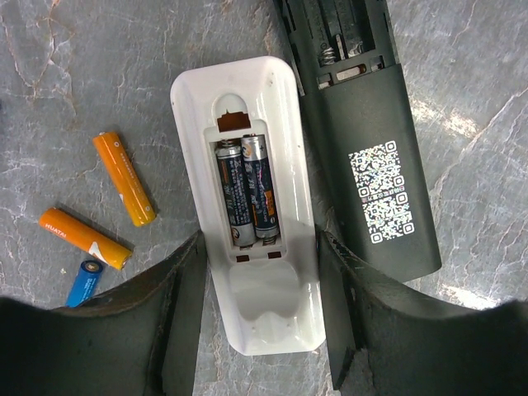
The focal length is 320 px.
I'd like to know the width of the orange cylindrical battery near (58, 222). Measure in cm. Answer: 1
